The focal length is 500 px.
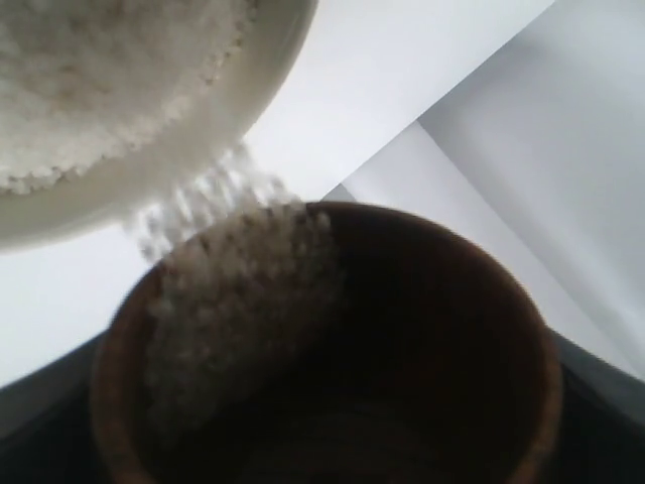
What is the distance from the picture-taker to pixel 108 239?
0.248 m

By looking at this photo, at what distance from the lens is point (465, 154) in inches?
15.93

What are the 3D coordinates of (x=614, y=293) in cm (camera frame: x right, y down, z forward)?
(20.5, 5.0, 35.1)

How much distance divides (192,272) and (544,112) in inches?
14.86

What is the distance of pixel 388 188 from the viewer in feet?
1.247

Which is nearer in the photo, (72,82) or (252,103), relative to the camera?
(72,82)

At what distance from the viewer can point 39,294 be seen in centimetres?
24.7

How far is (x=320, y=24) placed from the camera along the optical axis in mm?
224

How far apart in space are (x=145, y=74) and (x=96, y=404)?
0.099 m

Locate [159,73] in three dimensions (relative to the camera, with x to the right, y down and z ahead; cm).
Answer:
(-4.7, -4.3, 14.4)

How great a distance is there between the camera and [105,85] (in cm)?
13.6

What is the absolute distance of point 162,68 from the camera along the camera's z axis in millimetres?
144

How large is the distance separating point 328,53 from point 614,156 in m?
0.256

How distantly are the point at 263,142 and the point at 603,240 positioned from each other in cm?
25.9

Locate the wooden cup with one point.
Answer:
[455,333]

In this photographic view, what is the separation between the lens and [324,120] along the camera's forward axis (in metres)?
0.292

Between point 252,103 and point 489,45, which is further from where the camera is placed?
point 489,45

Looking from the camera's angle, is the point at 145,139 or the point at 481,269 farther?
the point at 145,139
